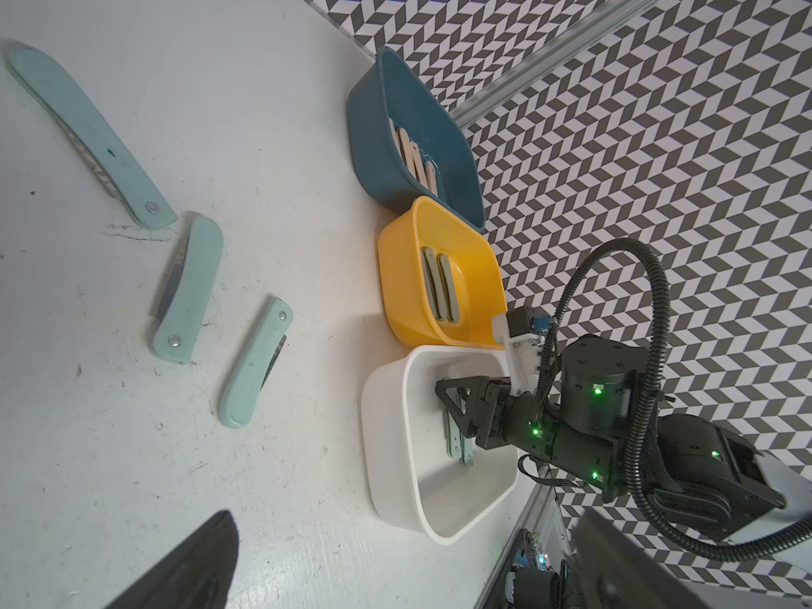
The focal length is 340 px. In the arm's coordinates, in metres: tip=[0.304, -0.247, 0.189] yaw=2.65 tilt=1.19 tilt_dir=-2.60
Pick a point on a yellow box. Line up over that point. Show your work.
Yellow box: at (428, 227)
Where the gripper would land: (150, 514)
Offset right in the image ≈ 0.233 m
Offset up in the image ≈ 0.325 m
Image right, in the arm's axes = (cos(yaw), sin(yaw)) = (cos(2.65), sin(2.65)) = (-0.882, 0.472)
Image up, in the arm's axes = (-sin(yaw), cos(yaw)) = (-0.472, -0.882)
Move = offset right × image right + offset up × image up = 0.233 × (-0.882, 0.472) + 0.325 × (-0.472, -0.882) = (-0.359, -0.177) m
New position = tip + move = (0.304, -0.247) + (-0.359, -0.177) = (-0.055, -0.424) m
Distance to move = √((-0.359)² + (-0.177)²) = 0.400 m
Lined up already (within 0.02 m)? 0.400 ≥ 0.02, so no
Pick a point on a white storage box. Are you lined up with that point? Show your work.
White storage box: at (435, 496)
Where the gripper would land: (150, 514)
Offset right in the image ≈ 0.292 m
Offset up in the image ≈ 0.014 m
Image right, in the arm's axes = (cos(yaw), sin(yaw)) = (cos(2.65), sin(2.65)) = (-0.882, 0.472)
Image up, in the arm's axes = (-sin(yaw), cos(yaw)) = (-0.472, -0.882)
Move = offset right × image right + offset up × image up = 0.292 × (-0.882, 0.472) + 0.014 × (-0.472, -0.882) = (-0.264, 0.125) m
New position = tip + move = (0.304, -0.247) + (-0.264, 0.125) = (0.040, -0.122) m
Distance to move = √((-0.264)² + 0.125²) = 0.292 m
Lined up (within 0.02 m)? 0.292 ≥ 0.02, so no
